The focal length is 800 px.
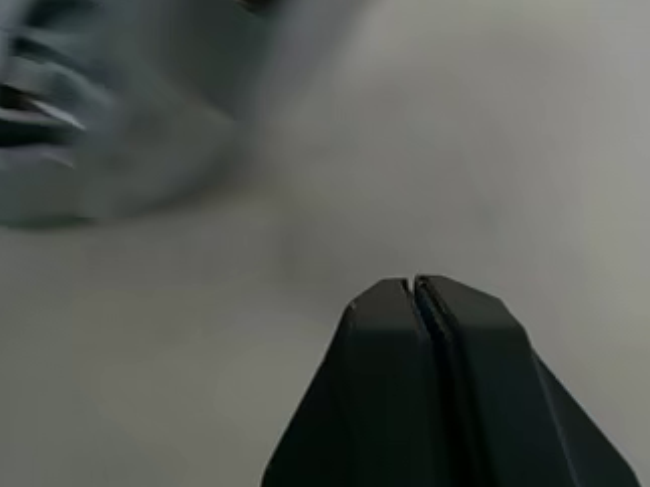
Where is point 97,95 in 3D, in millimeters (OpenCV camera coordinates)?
(-40, -26, 139)

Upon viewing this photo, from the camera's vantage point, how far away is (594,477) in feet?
0.213

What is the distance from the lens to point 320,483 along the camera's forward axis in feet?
0.211

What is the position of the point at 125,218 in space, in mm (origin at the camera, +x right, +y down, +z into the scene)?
(-39, -5, 157)

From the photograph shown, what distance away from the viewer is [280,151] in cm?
17.2

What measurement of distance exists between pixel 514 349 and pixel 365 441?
1.8 cm

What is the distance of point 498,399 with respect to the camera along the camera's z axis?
0.068 meters

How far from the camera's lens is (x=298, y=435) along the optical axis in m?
0.071

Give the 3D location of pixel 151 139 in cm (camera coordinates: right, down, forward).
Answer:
(-3.1, -1.9, 14.3)

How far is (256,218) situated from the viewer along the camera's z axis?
0.165m

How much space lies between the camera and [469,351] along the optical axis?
72mm

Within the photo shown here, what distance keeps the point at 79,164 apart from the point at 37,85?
0.63 inches

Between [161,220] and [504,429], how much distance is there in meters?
0.107

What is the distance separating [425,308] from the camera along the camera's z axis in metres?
0.082

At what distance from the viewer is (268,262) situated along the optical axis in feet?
0.529
